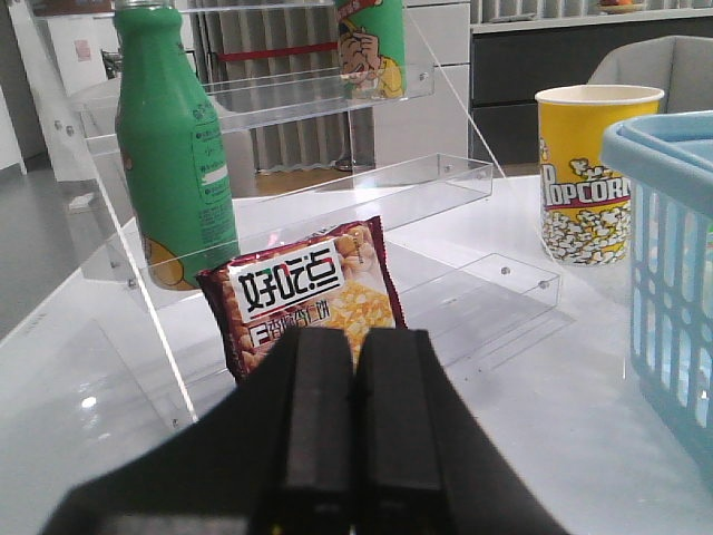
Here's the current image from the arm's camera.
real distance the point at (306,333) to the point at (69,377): 44.2 cm.
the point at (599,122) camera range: 52.4 cm.
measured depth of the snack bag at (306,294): 37.0 cm.
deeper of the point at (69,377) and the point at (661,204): The point at (69,377).
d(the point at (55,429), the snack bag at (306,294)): 21.9 cm.
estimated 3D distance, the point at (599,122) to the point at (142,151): 41.2 cm.
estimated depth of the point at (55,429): 40.8 cm.
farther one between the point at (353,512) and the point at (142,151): The point at (142,151).
